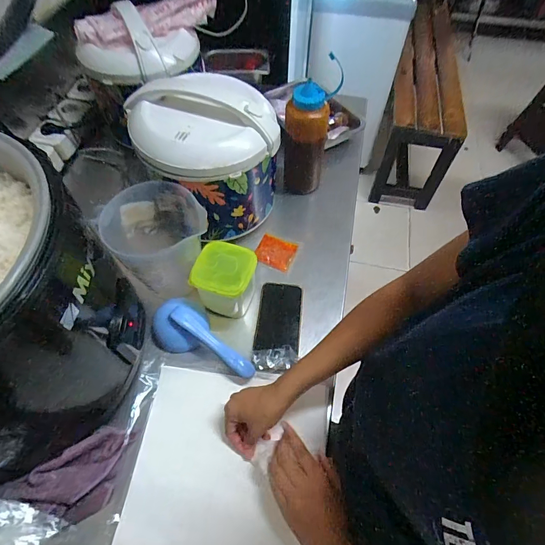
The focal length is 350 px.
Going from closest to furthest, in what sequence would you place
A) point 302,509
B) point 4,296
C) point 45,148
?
point 4,296 → point 302,509 → point 45,148

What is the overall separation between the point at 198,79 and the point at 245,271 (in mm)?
337

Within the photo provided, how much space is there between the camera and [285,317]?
2.088 feet

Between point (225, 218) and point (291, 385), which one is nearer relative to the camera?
point (291, 385)

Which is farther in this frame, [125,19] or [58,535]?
[125,19]

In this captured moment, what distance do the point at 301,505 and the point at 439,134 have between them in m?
1.563

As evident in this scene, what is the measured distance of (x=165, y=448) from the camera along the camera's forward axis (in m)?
0.544

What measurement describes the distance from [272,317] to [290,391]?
0.568 ft

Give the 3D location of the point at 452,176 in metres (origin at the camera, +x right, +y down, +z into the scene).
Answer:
(0.850, -0.452, 1.675)

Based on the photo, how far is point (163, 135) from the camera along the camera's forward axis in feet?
1.782

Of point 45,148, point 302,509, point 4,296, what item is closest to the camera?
point 4,296

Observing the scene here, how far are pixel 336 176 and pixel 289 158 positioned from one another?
0.465 feet

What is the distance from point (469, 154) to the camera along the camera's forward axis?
65.28 inches

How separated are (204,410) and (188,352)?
9.7 centimetres

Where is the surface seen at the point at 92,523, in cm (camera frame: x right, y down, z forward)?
(-24.2, 33.8, 47.7)

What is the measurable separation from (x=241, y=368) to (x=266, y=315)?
111 mm

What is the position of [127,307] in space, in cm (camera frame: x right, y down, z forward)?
(-22.8, 5.5, 55.9)

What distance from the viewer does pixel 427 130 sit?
5.091 ft

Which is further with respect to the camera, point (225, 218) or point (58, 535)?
point (225, 218)

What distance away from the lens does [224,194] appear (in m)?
0.592

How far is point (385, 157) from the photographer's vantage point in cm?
164.6

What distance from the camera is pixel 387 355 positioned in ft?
1.464

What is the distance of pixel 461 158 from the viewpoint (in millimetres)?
1660
